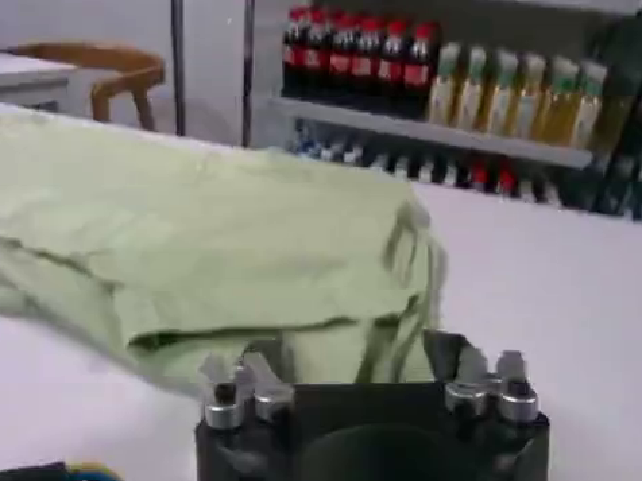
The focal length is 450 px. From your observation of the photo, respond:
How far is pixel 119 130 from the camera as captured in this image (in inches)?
23.91

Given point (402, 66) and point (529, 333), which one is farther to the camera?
point (402, 66)

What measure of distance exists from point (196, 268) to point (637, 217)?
50.78 inches

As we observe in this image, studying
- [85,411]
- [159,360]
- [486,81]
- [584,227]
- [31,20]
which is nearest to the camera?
[85,411]

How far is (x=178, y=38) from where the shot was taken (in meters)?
1.929

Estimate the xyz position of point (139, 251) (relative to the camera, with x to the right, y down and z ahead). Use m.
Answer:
(-0.131, 0.008, 0.330)

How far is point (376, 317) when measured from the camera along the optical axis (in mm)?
274

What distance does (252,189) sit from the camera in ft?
1.533

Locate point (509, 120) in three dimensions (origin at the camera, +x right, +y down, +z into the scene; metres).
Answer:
(0.496, -0.316, 1.154)

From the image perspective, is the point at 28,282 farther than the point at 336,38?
No

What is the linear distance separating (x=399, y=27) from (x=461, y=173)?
1.468ft

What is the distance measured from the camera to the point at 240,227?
15.08 inches

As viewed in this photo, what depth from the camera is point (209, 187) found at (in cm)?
45.9

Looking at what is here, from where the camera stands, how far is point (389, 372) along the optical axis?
244 mm

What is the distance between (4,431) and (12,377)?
0.033 m

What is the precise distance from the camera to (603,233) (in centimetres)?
45.2

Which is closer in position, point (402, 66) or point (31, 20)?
point (402, 66)

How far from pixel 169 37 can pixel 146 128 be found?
613 millimetres

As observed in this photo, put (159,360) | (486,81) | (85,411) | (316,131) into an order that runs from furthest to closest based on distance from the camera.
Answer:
(316,131)
(486,81)
(159,360)
(85,411)

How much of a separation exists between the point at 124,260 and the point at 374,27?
109.4 centimetres

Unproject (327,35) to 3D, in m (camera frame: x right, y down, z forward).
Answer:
(0.018, -0.552, 1.216)

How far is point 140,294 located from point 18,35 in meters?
2.524

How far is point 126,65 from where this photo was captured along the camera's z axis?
170.9 centimetres
